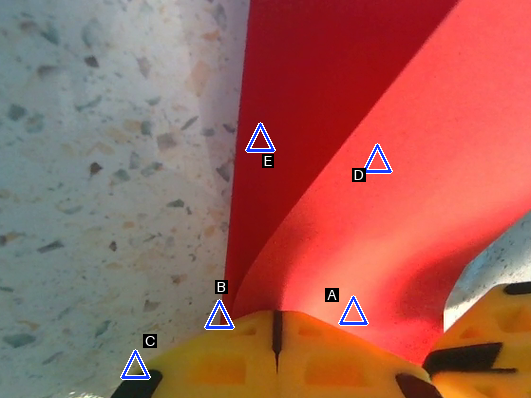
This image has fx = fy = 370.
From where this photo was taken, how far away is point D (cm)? Approx. 9cm.
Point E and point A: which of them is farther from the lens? Point A.
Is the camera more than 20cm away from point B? No.
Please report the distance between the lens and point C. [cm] Approx. 8cm.
